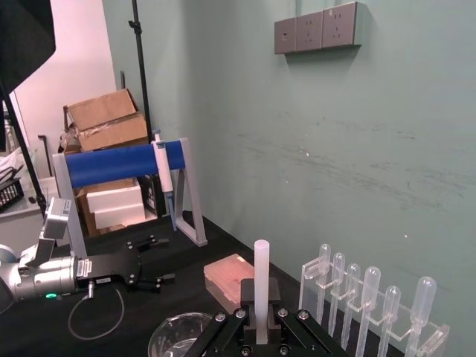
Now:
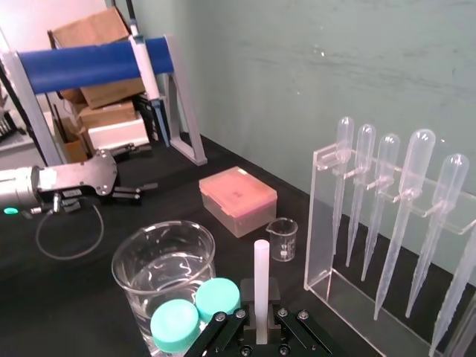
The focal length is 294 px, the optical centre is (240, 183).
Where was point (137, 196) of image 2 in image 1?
[158, 285]
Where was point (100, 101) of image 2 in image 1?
hidden
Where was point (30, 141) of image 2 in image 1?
[37, 208]
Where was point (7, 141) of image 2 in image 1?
[13, 207]
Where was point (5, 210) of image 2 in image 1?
[47, 295]
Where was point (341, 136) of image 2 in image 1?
[322, 254]
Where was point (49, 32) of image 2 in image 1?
[65, 107]
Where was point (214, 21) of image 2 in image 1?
[215, 113]
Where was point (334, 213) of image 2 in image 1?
[317, 309]
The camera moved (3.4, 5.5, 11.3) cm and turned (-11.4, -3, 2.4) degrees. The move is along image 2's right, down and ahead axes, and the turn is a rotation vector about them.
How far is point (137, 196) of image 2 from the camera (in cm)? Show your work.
Same point in image 1: (158, 285)
Lens distortion: small
Corrected for the turn = (158, 285) rotated by (11.4, 3, -2.4) degrees = (181, 225)
Disparity in x = 181 - 137 = 44 px
Pixels from centre = 181 - 240 = -59 px
Depth = (focal length * move right - pixels from centre * move ahead) / disparity = (294 * 3.4 - (-59) * 11.3) / 44 = (999.6 - (-666.7)) / 44 = 1666.3 / 44 = 37.9 cm
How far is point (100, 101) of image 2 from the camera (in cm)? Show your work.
Same point in image 1: hidden, so can't triangulate
Depth by eye: about 172.7 cm
